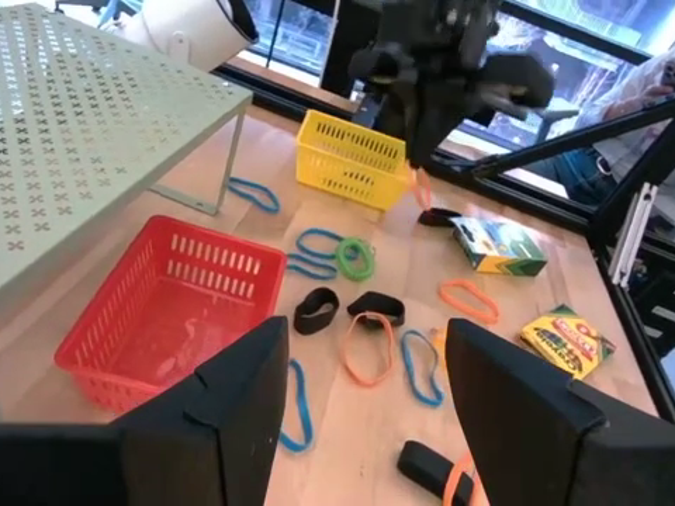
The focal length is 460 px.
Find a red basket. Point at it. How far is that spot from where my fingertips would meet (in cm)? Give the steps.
Where the fingertips would meet: pixel (364, 337), depth ~ 11.0 cm
Red basket: pixel (170, 301), depth ~ 37.7 cm
Forward = object depth - fingertip depth = 37.7 - 11.0 = 26.7 cm
Right of the fingertips ~ -13.5 cm
Down from the fingertips ~ 1.7 cm
Total distance = sqrt(forward**2 + right**2 + down**2) = sqrt(26.7**2 + (-13.5)**2 + 1.7**2) = 30.0 cm
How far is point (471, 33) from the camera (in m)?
0.36
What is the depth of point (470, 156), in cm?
76.6
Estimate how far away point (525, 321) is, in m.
0.51
